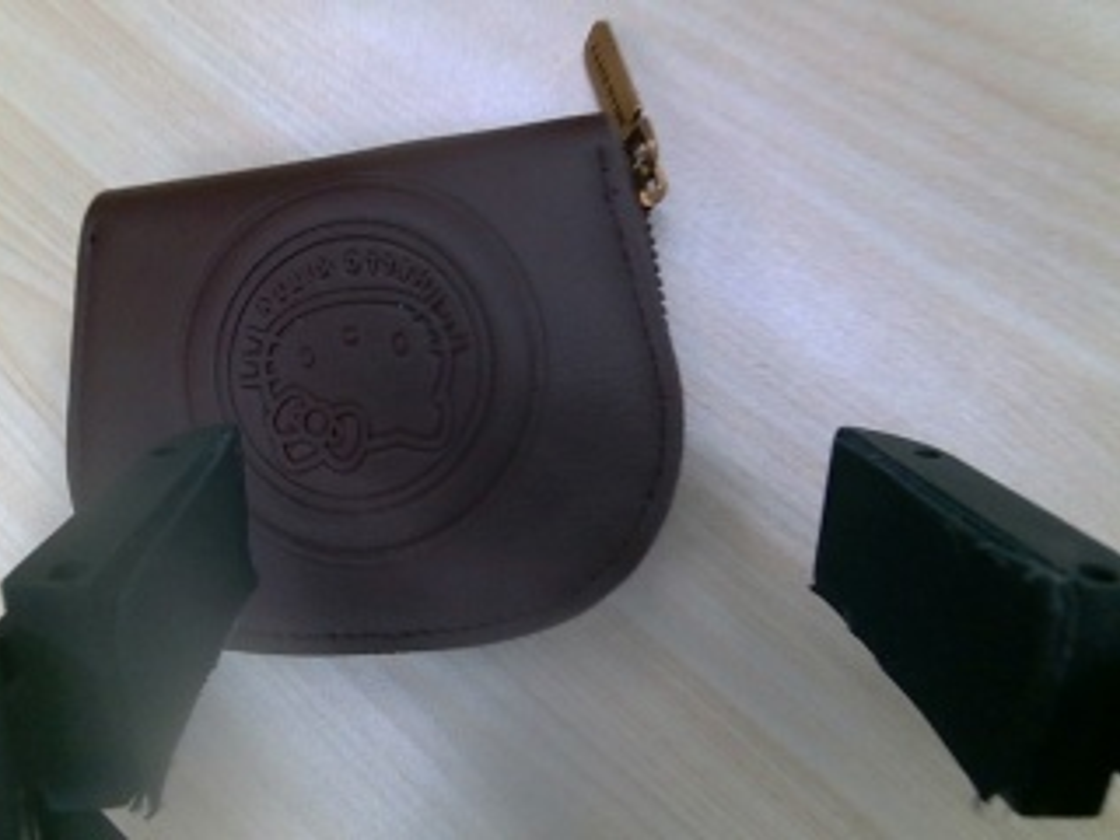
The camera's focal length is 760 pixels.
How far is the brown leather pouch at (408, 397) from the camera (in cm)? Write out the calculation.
True size ≈ 10.7 cm
Edge pixels: (70, 452), (671, 356)
Size in pixels = sqrt((671 - 70)^2 + (452 - 356)^2) = 609 px
Depth = focal length * true size / size in pixels = 760 * 10.7 / 609 = 13.4 cm
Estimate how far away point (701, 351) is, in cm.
14.2
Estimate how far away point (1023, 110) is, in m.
0.131
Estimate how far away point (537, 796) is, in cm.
14.7
